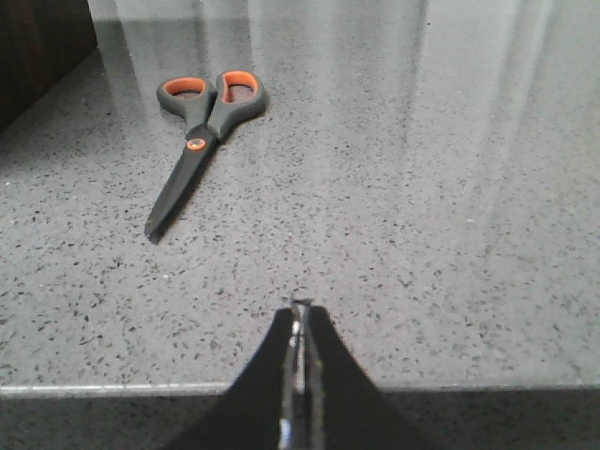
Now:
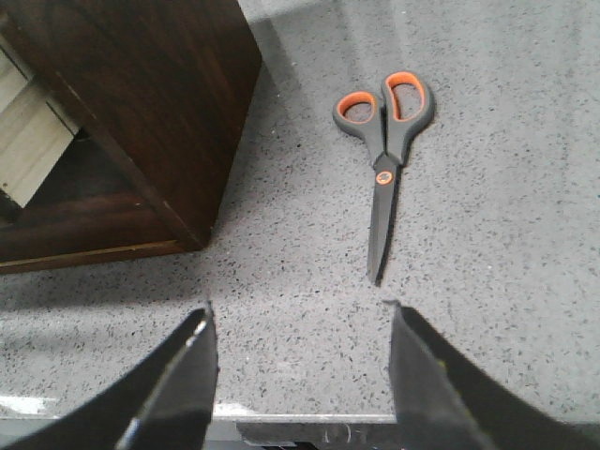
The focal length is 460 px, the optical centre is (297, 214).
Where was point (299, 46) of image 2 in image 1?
[143, 44]
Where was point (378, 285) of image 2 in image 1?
[155, 242]
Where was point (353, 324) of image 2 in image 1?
[106, 281]
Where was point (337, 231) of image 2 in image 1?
[124, 189]
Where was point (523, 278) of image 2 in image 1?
[323, 245]
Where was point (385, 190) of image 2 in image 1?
[193, 155]
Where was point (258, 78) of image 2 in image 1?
[85, 58]
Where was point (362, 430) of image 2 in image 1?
[70, 410]
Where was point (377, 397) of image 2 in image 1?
[107, 362]
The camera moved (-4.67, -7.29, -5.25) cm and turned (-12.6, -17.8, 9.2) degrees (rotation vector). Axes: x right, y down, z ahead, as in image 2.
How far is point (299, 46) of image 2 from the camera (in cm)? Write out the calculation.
Match in image 1: (143, 44)
Lens distortion: small
Without the rotation = (143, 44) rotated by (12.6, 17.8, -9.2) degrees = (249, -50)
Shift in y = -50 - 46 = -96 px
Pixels from centre = -50 - 214 = -264 px
Depth = (focal length * move down - pixels from centre * move ahead) / shift = (460 * (-7.29) - (-264) * (-5.25)) / (-96) = (-3353.4 - 1386) / (-96) = -4739.4 / (-96) = 49.4 cm
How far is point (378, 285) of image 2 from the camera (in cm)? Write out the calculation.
Match in image 1: (155, 242)
Lens distortion: small
Without the rotation = (155, 242) rotated by (12.6, 17.8, -9.2) degrees = (300, 151)
Shift in y = 151 - 285 = -134 px
Pixels from centre = 151 - 214 = -63 px
Depth = (focal length * move down - pixels from centre * move ahead) / shift = (460 * (-7.29) - (-63) * (-5.25)) / (-134) = (-3353.4 - 330.75) / (-134) = -3684.15 / (-134) = 27.5 cm
